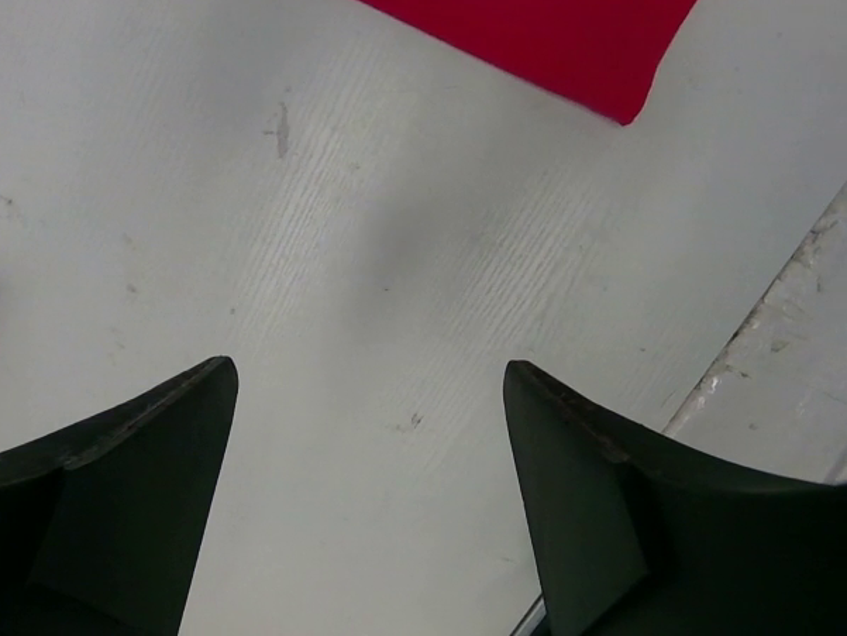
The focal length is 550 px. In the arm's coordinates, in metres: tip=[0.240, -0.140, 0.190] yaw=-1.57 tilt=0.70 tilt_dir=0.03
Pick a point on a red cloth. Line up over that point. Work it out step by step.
Red cloth: at (585, 28)
Spot straight below the gripper: (389, 278)
Error right in the picture ~ 0.102 m
Error up in the picture ~ 0.135 m
Picture right, in the arm's axes = (cos(yaw), sin(yaw)) = (cos(-1.57), sin(-1.57)) = (0.001, -1.000)
Picture up, in the arm's axes = (-sin(yaw), cos(yaw)) = (1.000, 0.001)
Move = error right * picture right + error up * picture up = 0.102 * (0.001, -1.000) + 0.135 * (1.000, 0.001) = (0.135, -0.102) m
Target = tip + move = (0.240, -0.140) + (0.135, -0.102) = (0.375, -0.242) m
Distance to move = sqrt(0.135**2 + (-0.102)**2) = 0.169 m
Already lined up (within 0.02 m)? 0.169 >= 0.02, so no
